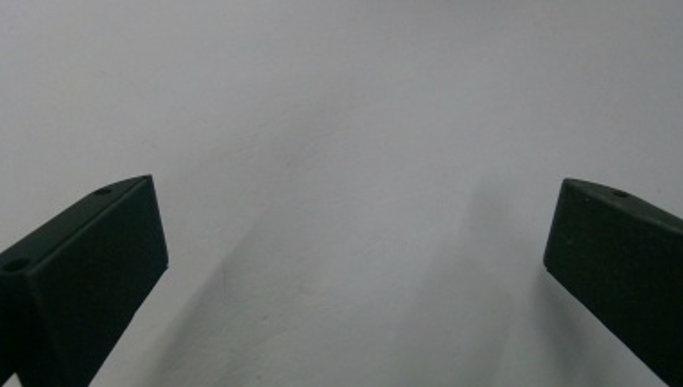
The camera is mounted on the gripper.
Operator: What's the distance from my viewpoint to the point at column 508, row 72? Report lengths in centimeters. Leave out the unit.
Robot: 14.9
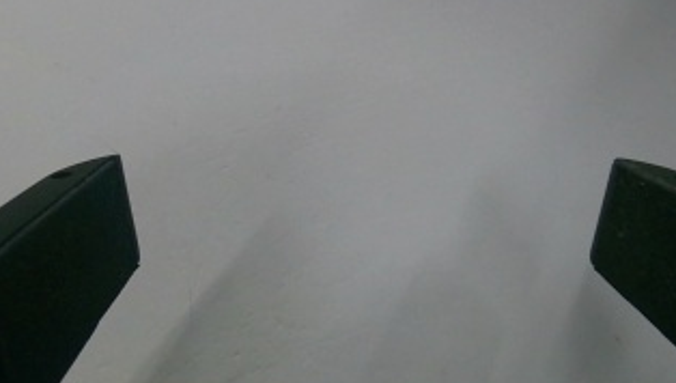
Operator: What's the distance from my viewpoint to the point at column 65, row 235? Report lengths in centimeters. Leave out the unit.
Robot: 7.1
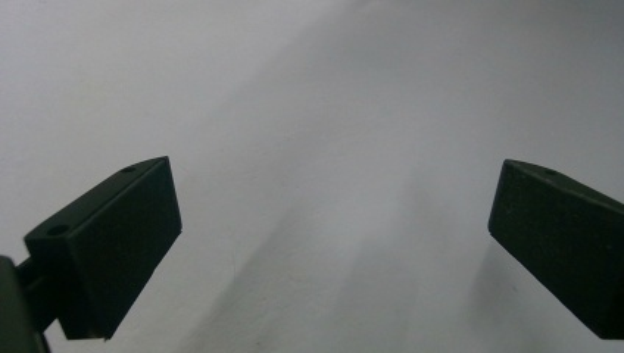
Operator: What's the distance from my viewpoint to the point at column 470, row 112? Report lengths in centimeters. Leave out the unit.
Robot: 16.1
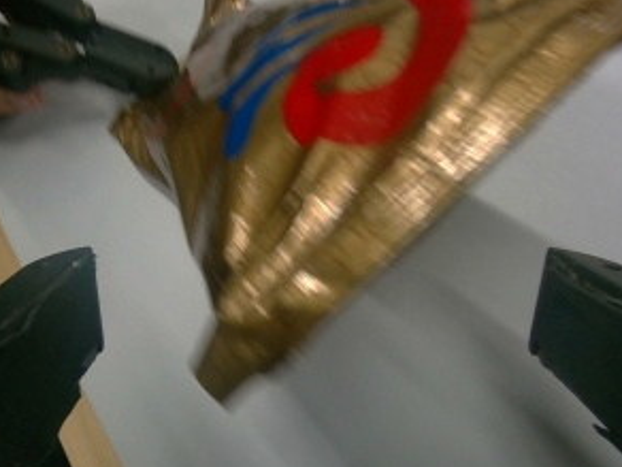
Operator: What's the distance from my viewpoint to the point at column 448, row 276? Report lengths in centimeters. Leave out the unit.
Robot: 14.8
